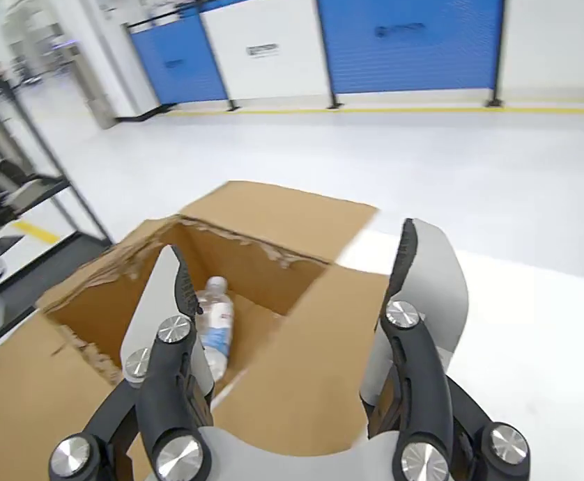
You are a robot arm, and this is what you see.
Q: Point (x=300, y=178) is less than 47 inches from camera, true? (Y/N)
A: N
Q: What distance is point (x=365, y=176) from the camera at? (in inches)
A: 82.4 inches
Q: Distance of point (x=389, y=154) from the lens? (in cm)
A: 222.1 centimeters
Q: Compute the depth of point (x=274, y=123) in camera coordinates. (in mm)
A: 3293 millimeters
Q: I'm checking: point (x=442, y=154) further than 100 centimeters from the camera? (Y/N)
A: Y
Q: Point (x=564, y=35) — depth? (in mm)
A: 1938 millimeters
